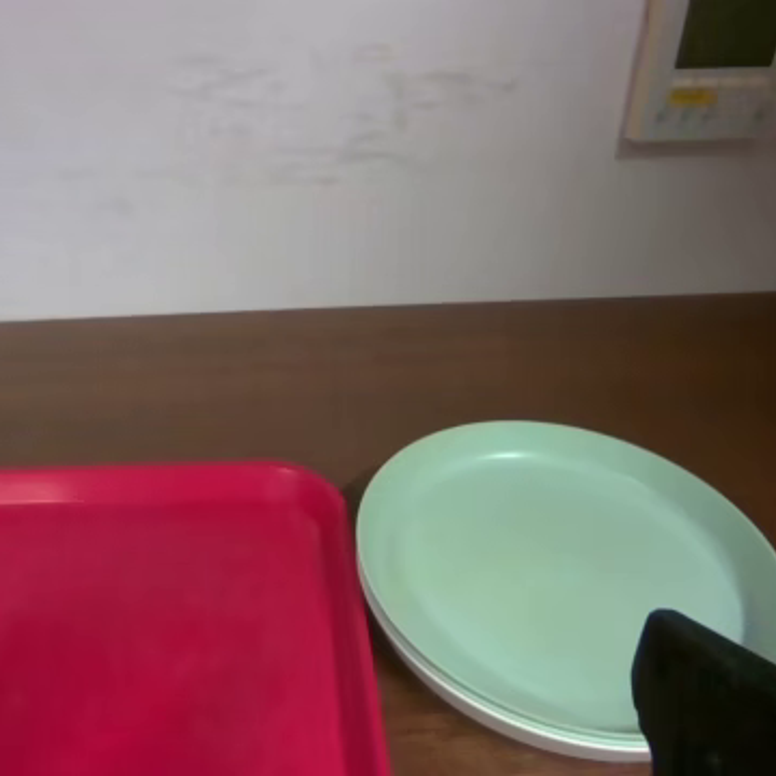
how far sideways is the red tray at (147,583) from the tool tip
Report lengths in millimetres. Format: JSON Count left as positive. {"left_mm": 73}
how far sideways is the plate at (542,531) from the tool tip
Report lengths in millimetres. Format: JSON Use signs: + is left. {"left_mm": -123}
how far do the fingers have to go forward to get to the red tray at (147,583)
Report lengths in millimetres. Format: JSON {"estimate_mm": 193}
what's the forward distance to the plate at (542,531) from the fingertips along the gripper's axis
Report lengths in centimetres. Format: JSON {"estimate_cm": 22.2}
